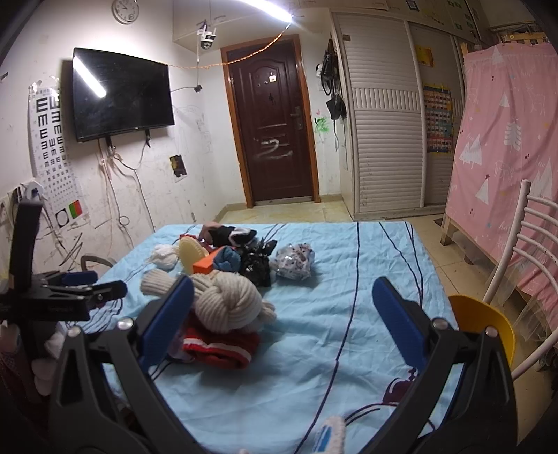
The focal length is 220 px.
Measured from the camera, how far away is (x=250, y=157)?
8.150 feet

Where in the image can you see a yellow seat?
[488,323]

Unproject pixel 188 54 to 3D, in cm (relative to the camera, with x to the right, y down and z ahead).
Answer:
(-102.1, -179.9, 164.9)

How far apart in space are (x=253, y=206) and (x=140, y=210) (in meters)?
1.606

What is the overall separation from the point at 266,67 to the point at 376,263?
99.26 inches

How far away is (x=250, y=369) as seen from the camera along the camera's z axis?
16.1 centimetres

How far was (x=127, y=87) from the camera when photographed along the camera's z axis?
2.878 ft

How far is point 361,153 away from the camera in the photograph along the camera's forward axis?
1721mm

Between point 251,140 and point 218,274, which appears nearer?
point 218,274

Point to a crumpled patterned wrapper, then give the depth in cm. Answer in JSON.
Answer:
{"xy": [295, 261], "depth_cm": 27.8}

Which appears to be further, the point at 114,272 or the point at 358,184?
the point at 358,184

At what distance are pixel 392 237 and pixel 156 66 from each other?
184.5 cm

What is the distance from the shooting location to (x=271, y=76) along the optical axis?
6.751 ft

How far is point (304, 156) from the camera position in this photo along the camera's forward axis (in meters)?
2.412

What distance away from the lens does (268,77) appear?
2.064m

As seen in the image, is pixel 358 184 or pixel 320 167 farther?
pixel 320 167

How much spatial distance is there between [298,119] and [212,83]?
1.115 metres

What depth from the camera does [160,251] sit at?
1.111 ft

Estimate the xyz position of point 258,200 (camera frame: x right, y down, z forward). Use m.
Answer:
(-0.310, -0.244, 2.710)
